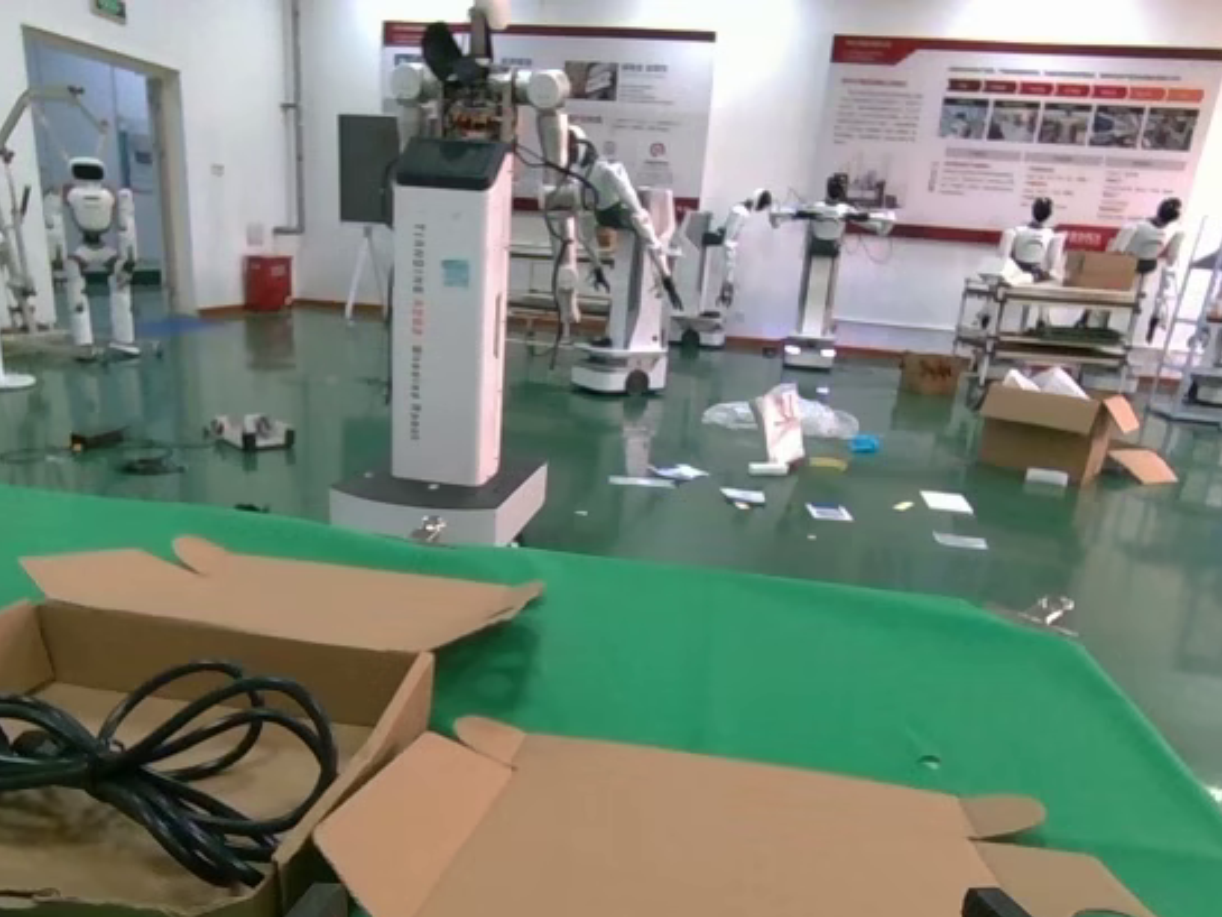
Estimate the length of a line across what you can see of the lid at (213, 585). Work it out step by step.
Actual size ≈ 30.9 cm
Endpoints: (25, 560), (499, 623)
Size in pixels = √((499 - 25)² + (623 - 560)²) = 478 px
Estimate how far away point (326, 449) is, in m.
4.079
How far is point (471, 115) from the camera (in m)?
2.446
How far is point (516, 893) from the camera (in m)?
0.339
